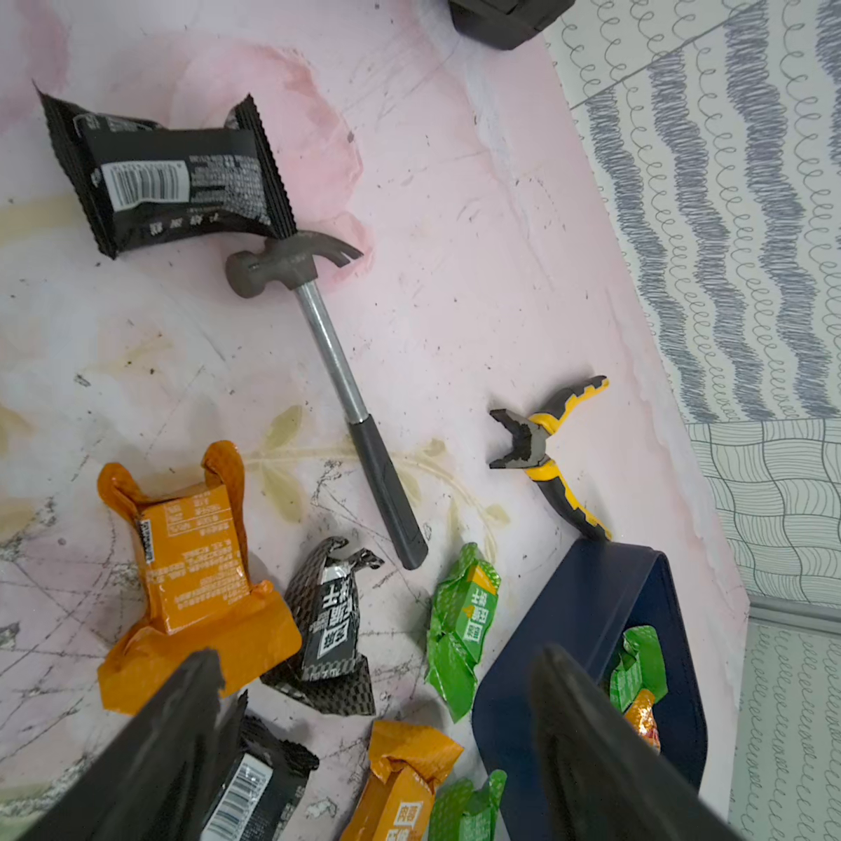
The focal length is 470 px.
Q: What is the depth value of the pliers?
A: 32.5 cm
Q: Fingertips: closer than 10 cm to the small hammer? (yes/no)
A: no
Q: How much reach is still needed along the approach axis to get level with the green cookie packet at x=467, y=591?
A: 12.8 cm
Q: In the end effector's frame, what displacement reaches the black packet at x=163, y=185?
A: left by 7.3 cm, up by 7.9 cm, forward by 11.4 cm
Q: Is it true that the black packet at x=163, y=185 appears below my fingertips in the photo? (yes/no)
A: no
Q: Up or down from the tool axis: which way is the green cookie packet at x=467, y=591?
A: down
